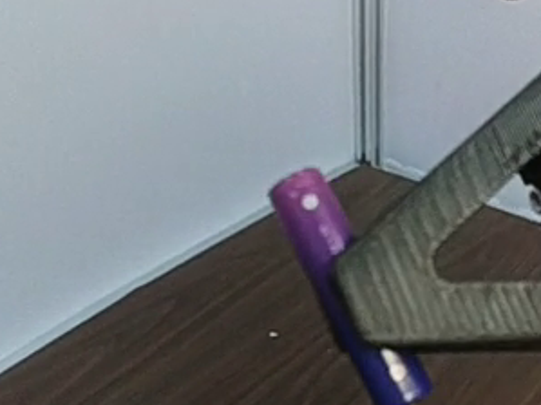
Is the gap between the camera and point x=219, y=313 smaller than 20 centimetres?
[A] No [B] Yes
[A] No
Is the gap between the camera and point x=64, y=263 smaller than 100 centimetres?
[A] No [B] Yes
[B] Yes
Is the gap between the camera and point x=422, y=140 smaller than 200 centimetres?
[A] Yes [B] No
[A] Yes
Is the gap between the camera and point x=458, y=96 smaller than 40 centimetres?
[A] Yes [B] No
[B] No
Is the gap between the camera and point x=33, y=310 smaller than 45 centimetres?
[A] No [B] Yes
[A] No
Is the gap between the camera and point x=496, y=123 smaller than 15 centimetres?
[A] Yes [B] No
[A] Yes
